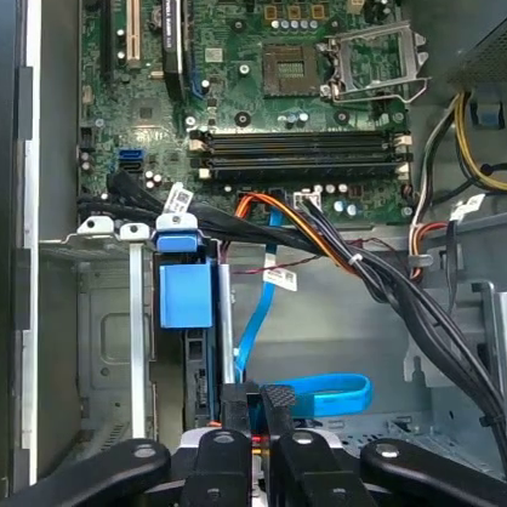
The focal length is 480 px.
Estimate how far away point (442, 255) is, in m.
0.31
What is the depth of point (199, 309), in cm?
20.1
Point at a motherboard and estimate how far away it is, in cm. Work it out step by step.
Pixel: (244, 46)
Edge pixels: (81, 71), (406, 75)
Apparent size = √((406 − 81)² + (75 − 71)²) = 325 px
True size ≈ 24.2 cm
Depth = focal length × true size ÷ apparent size = 480 × 24.2 ÷ 325 = 35.7 cm
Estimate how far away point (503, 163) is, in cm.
36.9
